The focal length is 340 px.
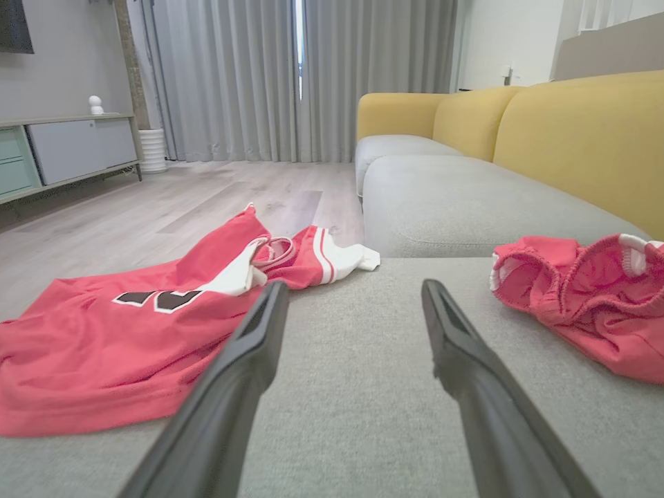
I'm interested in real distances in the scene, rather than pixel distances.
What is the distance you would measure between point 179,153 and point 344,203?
2.436 metres

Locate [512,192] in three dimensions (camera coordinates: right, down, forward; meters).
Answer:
(0.447, -0.140, 0.816)

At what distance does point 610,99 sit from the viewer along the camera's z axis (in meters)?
0.853

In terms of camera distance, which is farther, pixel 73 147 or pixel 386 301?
pixel 73 147

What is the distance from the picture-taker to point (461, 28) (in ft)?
9.785

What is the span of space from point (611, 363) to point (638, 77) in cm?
99.3

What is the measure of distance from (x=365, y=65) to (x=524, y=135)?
2490 mm

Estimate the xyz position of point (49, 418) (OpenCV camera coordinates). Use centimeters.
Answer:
(-17.7, 10.6, 20.9)

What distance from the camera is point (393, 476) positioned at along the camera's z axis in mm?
175

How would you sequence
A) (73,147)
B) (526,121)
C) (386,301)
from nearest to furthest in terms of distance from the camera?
(386,301) < (526,121) < (73,147)

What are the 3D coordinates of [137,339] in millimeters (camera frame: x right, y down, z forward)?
(-145, 68, 257)

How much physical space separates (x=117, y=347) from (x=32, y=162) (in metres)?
2.142

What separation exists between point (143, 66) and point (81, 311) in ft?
12.550

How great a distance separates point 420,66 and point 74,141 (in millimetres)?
2930

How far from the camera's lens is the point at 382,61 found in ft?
10.893

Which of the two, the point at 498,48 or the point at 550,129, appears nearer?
the point at 550,129

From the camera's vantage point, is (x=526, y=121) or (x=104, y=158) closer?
(x=526, y=121)

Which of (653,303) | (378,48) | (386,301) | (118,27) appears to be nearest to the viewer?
(653,303)

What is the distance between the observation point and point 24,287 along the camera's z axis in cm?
117.5

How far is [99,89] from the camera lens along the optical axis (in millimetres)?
2759

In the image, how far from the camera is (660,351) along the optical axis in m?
0.203

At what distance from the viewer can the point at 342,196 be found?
228.9 centimetres

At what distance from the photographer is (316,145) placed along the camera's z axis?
3628 millimetres
